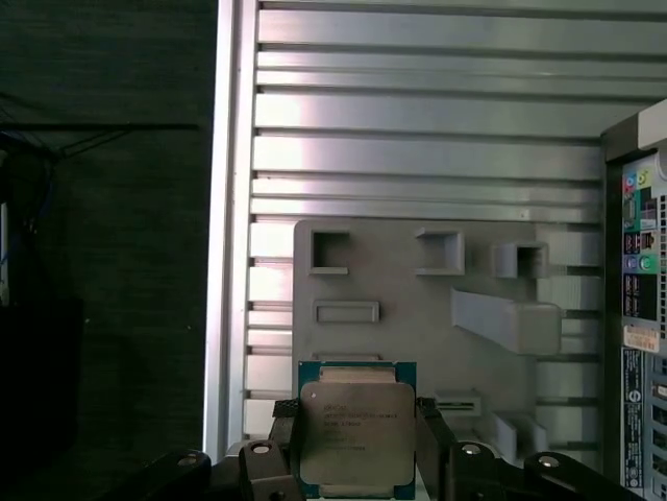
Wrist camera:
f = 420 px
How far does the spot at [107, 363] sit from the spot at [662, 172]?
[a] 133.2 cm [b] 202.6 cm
a
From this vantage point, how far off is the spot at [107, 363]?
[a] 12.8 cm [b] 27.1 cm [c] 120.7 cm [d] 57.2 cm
c
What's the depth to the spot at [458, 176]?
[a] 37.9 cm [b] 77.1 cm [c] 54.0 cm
a
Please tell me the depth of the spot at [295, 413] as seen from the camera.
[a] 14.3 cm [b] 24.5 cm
a
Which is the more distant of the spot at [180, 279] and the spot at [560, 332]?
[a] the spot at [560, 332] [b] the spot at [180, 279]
b
